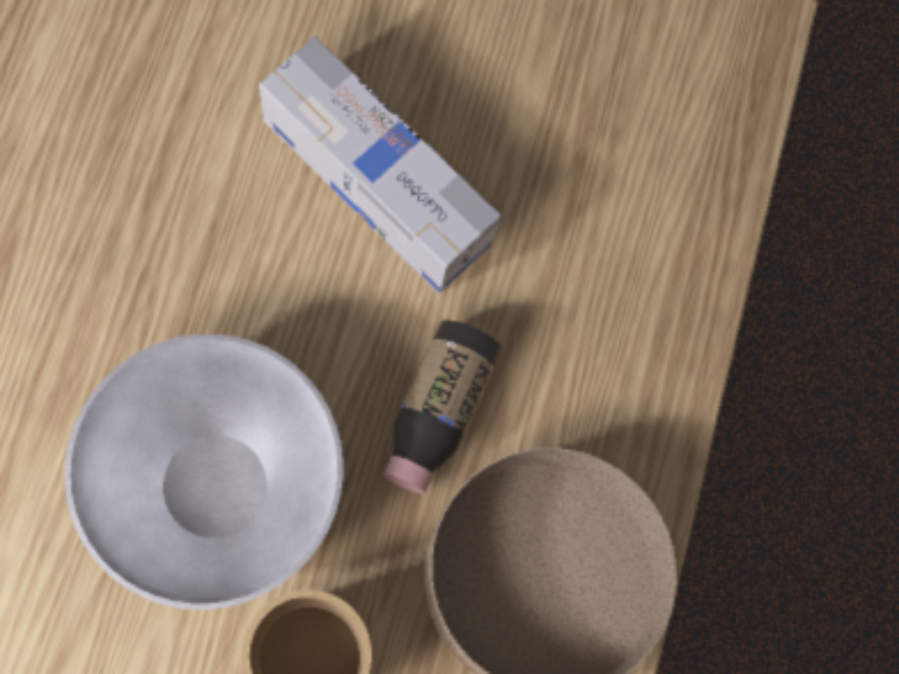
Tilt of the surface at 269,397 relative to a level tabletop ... 55 deg
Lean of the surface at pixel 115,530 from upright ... 32 deg
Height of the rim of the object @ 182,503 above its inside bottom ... 7.5cm
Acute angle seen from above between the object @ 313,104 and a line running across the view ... 45 deg
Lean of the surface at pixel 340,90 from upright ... 90 deg
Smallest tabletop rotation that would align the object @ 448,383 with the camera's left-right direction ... 66 deg
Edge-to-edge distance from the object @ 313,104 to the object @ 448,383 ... 2.7cm
